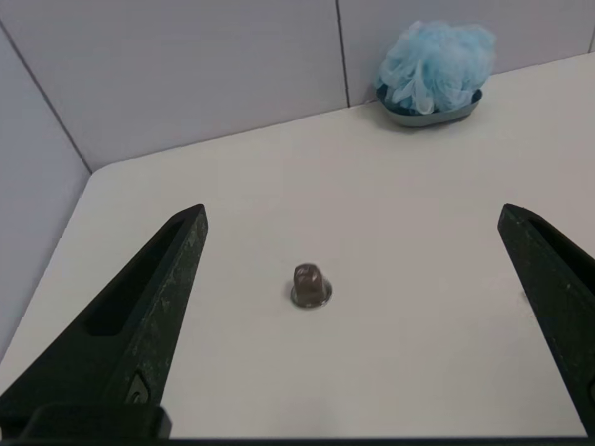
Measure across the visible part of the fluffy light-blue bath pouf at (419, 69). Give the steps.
Real span: about 13.6 cm
Edges: (381, 64), (487, 78)
Span in pixels = sqrt((487 - 381)^2 + (78 - 64)^2) = 107 px
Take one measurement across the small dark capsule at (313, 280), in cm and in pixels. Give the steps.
Real span: about 3.7 cm
Edges: (308, 308), (316, 264)
Span in pixels = sqrt((316 - 308)^2 + (308 - 264)^2) = 45 px
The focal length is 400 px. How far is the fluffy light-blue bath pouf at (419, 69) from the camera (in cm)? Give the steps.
Distance = focal length * real span / span in pixels = 400 * 13.6 / 107 = 50.8 cm
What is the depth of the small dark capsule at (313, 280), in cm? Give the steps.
Distance = focal length * real span / span in pixels = 400 * 3.7 / 45 = 32.9 cm
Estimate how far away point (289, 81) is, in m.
0.583
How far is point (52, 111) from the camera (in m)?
0.537
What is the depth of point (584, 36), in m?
0.624
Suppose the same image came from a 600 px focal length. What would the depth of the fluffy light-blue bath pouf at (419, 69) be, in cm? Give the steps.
Distance = focal length * real span / span in pixels = 600 * 13.6 / 107 = 76.3 cm
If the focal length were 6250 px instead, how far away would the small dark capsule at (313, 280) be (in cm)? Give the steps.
Distance = focal length * real span / span in pixels = 6250 * 3.7 / 45 = 513.9 cm
